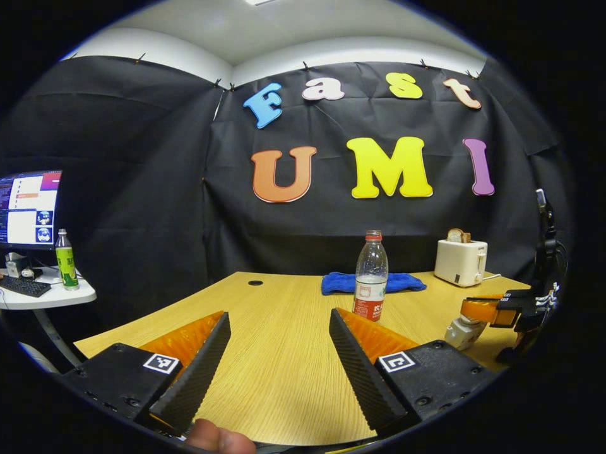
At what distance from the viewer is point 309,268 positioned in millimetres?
787

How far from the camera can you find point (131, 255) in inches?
22.83

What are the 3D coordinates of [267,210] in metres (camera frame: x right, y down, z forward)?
(-0.140, -0.077, 0.798)

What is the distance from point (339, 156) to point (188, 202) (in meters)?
0.712

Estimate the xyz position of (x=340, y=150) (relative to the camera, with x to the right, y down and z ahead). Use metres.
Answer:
(0.159, -0.354, 0.762)

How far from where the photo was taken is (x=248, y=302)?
1.568 ft

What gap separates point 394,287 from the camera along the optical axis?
1.764 ft

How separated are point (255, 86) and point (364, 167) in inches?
36.35

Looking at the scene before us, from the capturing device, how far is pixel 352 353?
0.290 ft

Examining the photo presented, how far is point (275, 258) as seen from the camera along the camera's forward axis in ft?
2.622

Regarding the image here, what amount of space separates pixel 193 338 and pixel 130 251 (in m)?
0.785

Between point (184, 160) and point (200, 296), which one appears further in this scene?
point (184, 160)

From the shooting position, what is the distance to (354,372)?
7.9 cm

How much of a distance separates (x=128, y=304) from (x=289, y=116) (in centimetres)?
120.6

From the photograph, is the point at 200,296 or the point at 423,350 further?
the point at 200,296

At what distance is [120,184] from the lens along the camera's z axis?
54.6 centimetres

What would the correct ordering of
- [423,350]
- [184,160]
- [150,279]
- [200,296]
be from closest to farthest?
[423,350], [200,296], [150,279], [184,160]

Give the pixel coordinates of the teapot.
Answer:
(463, 328)
